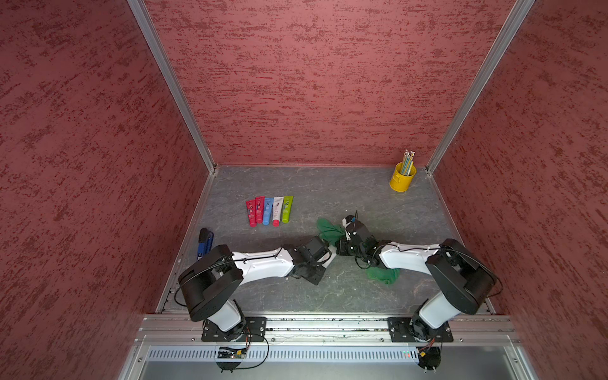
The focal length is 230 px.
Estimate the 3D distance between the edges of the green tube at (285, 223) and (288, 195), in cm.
14.4
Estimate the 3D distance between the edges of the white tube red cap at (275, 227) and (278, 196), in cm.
15.8
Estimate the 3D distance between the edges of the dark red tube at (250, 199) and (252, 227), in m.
0.144
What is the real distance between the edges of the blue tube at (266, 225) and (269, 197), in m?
0.147
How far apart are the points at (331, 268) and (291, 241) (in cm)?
20.0
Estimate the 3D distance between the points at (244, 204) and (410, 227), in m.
0.759
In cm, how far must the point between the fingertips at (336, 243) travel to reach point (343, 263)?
8.0
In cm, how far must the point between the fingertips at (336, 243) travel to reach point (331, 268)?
9.8
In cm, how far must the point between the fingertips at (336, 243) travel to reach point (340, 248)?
10.9
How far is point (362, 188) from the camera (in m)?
1.147
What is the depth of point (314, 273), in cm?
77.0
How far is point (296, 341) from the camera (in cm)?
74.2
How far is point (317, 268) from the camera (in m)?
0.783
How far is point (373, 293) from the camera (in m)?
0.833
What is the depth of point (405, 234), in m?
0.984
